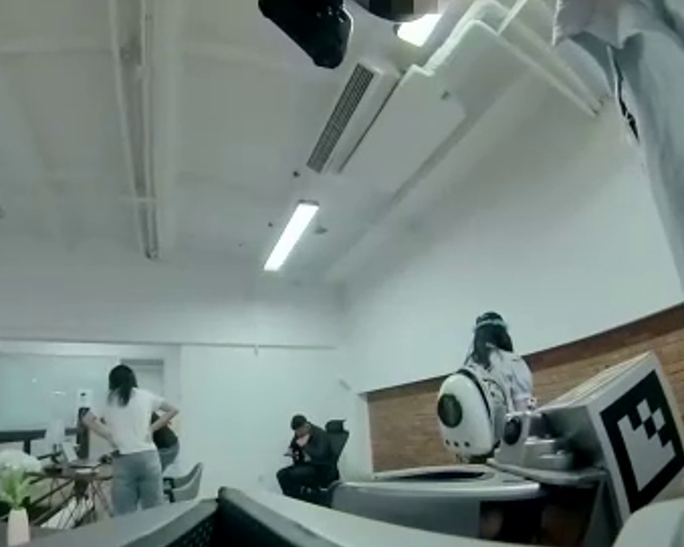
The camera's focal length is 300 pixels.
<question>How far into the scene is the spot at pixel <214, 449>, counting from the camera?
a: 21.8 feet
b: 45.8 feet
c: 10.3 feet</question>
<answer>c: 10.3 feet</answer>
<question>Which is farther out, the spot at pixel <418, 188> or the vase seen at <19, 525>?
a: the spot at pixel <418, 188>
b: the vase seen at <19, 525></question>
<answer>a: the spot at pixel <418, 188></answer>
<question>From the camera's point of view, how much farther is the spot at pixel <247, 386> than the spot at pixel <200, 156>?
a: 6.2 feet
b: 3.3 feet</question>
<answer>b: 3.3 feet</answer>
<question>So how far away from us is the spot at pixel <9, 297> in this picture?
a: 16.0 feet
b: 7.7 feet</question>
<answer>b: 7.7 feet</answer>
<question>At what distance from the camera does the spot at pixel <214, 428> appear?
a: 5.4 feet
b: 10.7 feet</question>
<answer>b: 10.7 feet</answer>
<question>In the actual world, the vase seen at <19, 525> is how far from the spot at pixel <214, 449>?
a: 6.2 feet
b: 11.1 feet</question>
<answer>b: 11.1 feet</answer>
